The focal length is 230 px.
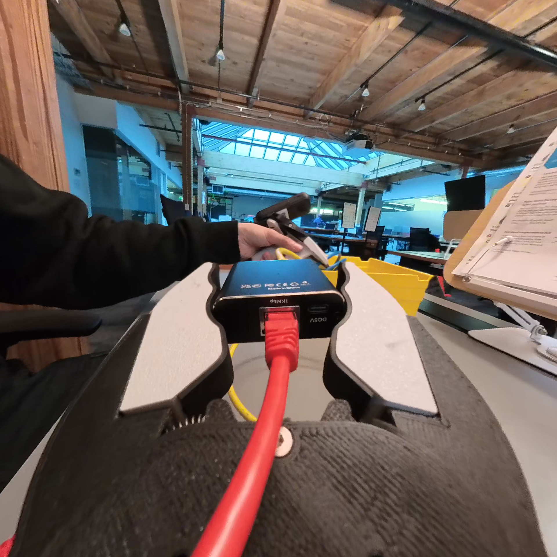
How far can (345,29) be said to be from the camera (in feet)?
9.981

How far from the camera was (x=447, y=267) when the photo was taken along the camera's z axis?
18.09 inches

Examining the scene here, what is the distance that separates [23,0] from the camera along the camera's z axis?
1.842 feet

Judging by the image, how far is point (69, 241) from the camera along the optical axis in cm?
32.7

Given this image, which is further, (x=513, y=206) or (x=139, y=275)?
(x=513, y=206)

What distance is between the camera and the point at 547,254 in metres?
0.329

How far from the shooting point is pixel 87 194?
4494 millimetres

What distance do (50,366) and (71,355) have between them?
587 mm

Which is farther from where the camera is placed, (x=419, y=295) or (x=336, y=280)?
(x=419, y=295)

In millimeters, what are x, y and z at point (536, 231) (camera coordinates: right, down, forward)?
(393, -71, 356)

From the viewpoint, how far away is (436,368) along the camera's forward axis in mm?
70

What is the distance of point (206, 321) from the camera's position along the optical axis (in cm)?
8.6

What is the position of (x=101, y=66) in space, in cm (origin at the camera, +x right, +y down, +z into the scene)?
(-290.4, -348.5, 383.7)

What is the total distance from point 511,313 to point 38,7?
1291 mm

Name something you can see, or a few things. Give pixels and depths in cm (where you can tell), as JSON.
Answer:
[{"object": "yellow bin", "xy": [388, 280], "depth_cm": 40.5}, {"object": "yellow cord", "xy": [238, 403]}, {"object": "red ethernet cord", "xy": [271, 407]}, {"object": "black sleeve", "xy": [120, 256], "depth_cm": 35.6}, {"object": "black switch", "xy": [276, 281], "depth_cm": 10.5}]

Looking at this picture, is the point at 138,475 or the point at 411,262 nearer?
the point at 138,475

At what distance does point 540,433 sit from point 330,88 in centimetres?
502.5

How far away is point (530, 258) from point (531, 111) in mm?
6504
